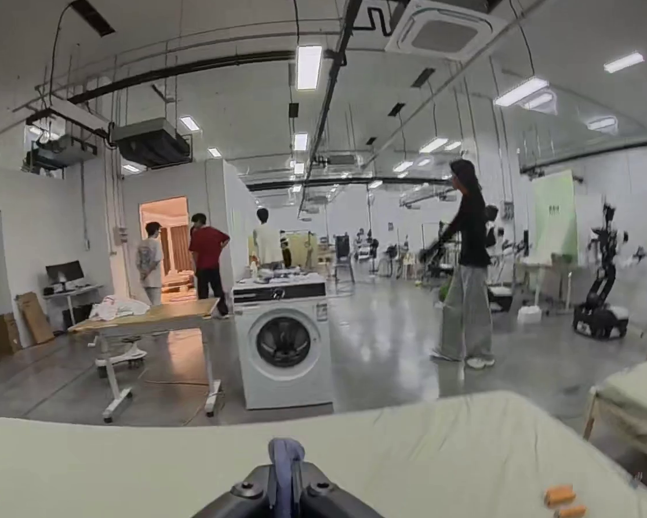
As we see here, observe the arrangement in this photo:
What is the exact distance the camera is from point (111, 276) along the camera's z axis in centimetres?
578.6

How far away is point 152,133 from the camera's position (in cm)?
519.0

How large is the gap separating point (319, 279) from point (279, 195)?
21.123ft

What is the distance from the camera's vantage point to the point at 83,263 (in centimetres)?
567.7

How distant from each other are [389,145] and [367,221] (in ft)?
7.243

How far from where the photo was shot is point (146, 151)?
556.3 cm

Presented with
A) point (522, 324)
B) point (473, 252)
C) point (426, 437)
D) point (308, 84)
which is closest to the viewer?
point (426, 437)

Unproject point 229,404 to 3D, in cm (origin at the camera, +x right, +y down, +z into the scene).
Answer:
(-66.7, 102.3, 211.1)

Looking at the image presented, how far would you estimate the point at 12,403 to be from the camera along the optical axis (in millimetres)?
1907

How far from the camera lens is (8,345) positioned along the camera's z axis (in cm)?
346.6

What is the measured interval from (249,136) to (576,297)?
8.153 metres

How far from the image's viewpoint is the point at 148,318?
6.155ft

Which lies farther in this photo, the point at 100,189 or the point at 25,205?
the point at 100,189

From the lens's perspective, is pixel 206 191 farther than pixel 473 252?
Yes

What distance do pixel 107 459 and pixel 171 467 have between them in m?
0.205

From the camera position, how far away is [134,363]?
3.077 metres

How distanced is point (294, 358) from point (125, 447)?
1481 millimetres

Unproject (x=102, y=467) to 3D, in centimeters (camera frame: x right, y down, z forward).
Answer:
(-57.1, 51.7, 59.7)

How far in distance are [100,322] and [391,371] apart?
7.639 feet

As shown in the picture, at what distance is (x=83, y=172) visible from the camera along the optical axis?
5.670 meters

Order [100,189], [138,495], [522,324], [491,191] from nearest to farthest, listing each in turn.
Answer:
[138,495], [522,324], [100,189], [491,191]

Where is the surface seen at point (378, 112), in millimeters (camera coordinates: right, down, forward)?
(1541, -4030, 8520)

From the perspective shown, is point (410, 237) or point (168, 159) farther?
point (410, 237)
